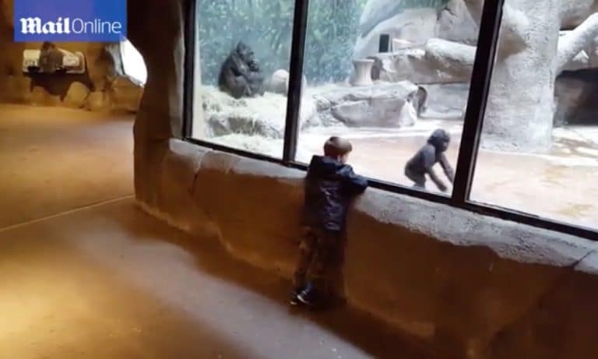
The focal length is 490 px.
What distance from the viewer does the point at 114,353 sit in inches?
78.8

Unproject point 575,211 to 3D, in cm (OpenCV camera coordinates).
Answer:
(111, 13, 195)

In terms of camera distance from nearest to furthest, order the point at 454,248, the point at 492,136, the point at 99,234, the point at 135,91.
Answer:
the point at 454,248
the point at 492,136
the point at 99,234
the point at 135,91

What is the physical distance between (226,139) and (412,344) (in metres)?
1.83

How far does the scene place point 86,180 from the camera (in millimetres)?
4570

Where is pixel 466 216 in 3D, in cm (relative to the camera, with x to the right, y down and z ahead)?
(71, 16, 206)

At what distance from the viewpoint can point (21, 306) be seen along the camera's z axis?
7.66 feet

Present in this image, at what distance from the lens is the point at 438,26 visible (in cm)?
274

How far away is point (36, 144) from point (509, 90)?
5454 mm

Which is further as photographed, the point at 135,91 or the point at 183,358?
the point at 135,91

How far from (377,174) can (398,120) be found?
378 mm

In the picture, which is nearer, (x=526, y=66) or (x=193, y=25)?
(x=526, y=66)

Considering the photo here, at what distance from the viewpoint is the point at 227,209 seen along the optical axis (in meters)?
3.00

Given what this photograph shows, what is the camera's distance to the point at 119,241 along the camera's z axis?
126 inches

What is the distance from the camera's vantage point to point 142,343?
2084 mm

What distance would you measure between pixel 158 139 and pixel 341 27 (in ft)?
5.07

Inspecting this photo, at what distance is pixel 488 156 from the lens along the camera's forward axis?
7.39 feet

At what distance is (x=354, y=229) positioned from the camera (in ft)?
7.71

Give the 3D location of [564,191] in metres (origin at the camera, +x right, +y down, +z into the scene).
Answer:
(1.15, 0.05, 2.10)

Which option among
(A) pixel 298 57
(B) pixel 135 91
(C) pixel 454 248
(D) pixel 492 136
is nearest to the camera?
(C) pixel 454 248

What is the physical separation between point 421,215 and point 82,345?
1550mm

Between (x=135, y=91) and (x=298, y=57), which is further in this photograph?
(x=135, y=91)

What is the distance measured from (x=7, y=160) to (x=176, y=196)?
282cm
